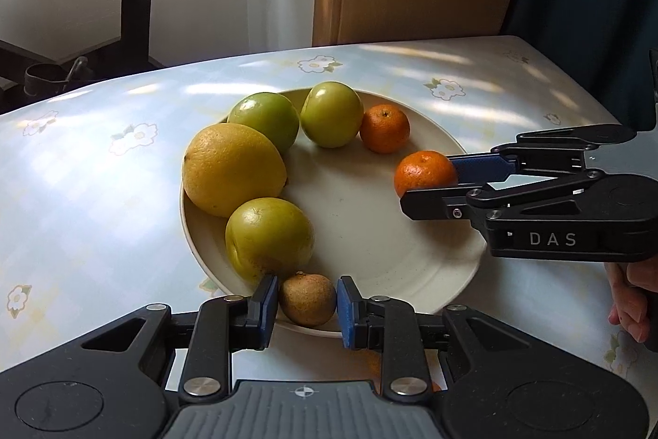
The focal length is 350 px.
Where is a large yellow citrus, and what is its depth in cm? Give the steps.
Pixel: (232, 165)
Endpoints: (183, 186), (275, 147)
Apparent span = √((275 − 183)² + (186 − 147)²) = 100 px
Physical span ≈ 5.7 cm
Distance = focal length × physical span ÷ apparent span = 350 × 5.7 ÷ 100 = 19.9 cm
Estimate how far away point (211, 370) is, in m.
0.067
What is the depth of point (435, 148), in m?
0.253
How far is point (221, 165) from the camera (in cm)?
18.1
